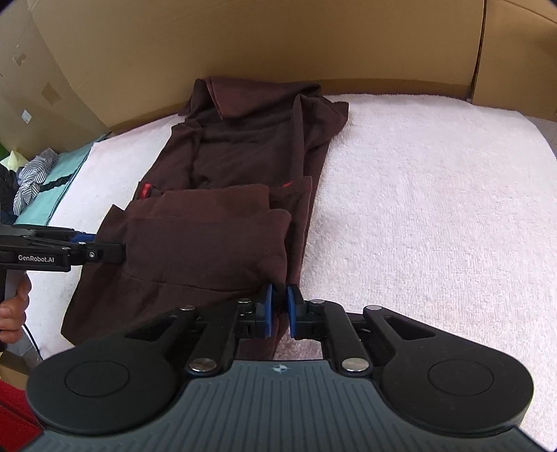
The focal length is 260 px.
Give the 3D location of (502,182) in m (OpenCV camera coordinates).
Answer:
(0.206, -0.047, 0.175)

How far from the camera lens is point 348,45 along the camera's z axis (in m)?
0.247

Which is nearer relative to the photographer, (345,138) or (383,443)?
(383,443)

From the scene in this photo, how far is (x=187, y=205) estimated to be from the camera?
0.203 meters

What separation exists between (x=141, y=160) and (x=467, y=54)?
0.481 meters

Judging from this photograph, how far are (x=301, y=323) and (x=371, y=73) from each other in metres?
0.322

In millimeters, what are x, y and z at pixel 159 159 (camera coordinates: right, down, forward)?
(-155, -92, 289)

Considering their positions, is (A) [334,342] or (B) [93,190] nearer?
(A) [334,342]

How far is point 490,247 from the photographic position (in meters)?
0.151

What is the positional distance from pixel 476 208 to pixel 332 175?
0.134 meters

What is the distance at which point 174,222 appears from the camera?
191 mm

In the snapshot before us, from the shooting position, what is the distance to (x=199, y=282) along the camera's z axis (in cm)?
15.4

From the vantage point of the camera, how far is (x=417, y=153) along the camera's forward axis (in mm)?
220

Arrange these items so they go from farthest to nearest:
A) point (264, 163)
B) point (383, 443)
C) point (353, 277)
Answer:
point (264, 163)
point (353, 277)
point (383, 443)

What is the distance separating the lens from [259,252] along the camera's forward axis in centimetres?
14.4

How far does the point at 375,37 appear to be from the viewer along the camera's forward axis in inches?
8.90

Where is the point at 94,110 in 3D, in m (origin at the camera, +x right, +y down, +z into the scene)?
(-0.378, -0.245, 0.373)

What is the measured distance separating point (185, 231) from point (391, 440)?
18.2 cm

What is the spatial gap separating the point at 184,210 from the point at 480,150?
0.966 feet

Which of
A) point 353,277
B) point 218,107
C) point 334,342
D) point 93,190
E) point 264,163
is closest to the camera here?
point 334,342

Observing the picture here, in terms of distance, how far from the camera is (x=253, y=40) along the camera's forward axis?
0.259 meters

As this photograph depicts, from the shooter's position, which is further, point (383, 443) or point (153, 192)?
point (153, 192)

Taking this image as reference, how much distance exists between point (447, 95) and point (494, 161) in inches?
5.52
